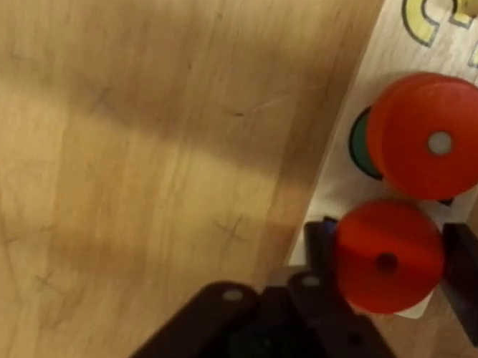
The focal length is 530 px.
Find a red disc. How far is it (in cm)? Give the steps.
Position in the image: (408, 260)
Endpoints: (389, 198), (389, 313)
Span in pixels = 313 - 198 = 115 px
True span ≈ 3.6 cm
Depth = focal length · true span / span in pixels = 530 · 3.6 / 115 = 16.6 cm
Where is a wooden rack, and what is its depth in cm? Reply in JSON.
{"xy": [391, 59], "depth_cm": 16.9}
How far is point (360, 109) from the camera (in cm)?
17.6
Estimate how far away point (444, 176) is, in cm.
15.4
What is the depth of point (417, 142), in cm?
15.2
